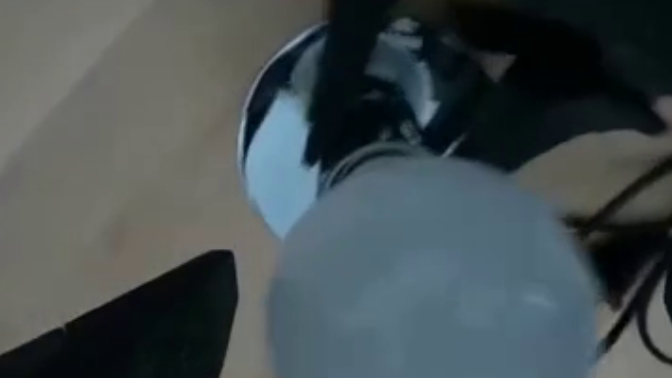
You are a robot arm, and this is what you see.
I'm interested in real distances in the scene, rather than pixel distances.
As the crow flies, the spot at [633, 269] to the spot at [554, 274] is 19 cm.
Along the camera's viewing axis, the spot at [487, 78] is 23 cm out.
From where the picture was taken, the spot at [219, 278] is about 10 cm away.
The spot at [27, 163] appears at a camera distance of 24 cm.
The spot at [219, 278] and the spot at [397, 248] sit about 3 cm from each other.
